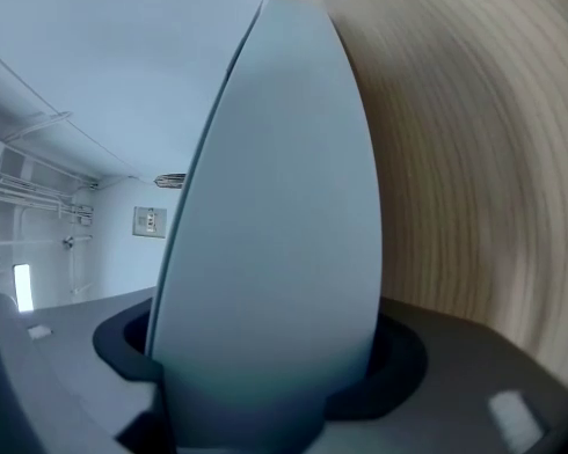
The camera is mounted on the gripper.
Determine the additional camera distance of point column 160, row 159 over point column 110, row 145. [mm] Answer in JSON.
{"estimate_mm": 397}
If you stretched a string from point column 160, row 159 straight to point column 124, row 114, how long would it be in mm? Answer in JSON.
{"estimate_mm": 770}
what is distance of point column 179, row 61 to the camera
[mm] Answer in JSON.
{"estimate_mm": 445}
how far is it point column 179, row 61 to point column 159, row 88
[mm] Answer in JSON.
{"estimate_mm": 228}
